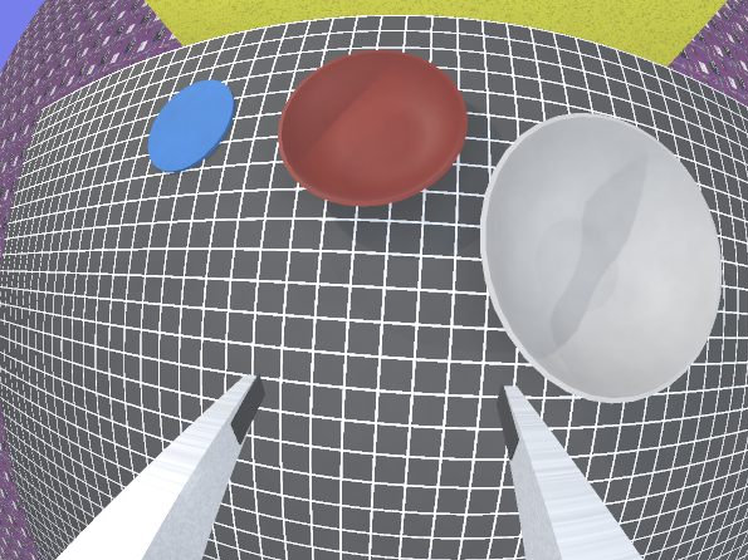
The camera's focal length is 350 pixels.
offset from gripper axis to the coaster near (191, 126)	left: 19.4 cm; up: 10.6 cm
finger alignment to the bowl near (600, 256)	right: 15.2 cm; up: 0.0 cm
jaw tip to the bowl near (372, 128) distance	21.3 cm
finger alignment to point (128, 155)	left: 28.2 cm; up: 9.3 cm
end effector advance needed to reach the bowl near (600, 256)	14.5 cm
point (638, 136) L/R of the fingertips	right
